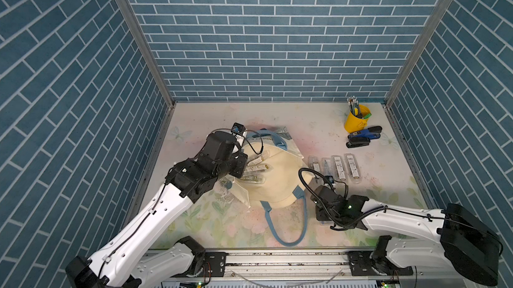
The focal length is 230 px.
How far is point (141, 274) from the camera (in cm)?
48.6
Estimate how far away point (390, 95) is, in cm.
123.5
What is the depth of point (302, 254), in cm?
78.6
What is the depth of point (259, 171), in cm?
93.5
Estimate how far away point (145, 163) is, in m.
1.047
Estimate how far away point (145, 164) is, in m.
1.043
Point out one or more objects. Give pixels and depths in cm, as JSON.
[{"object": "clear compass set case", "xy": [313, 162], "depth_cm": 99.3}, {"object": "cream canvas tote bag", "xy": [288, 180], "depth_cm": 92.3}, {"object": "yellow pen holder cup", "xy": [353, 124], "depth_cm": 104.6}, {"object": "black stapler", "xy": [353, 141], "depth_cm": 103.5}, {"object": "blue stapler", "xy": [374, 131], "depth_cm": 107.6}, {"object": "compass case inside bag", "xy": [250, 169], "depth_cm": 93.3}]
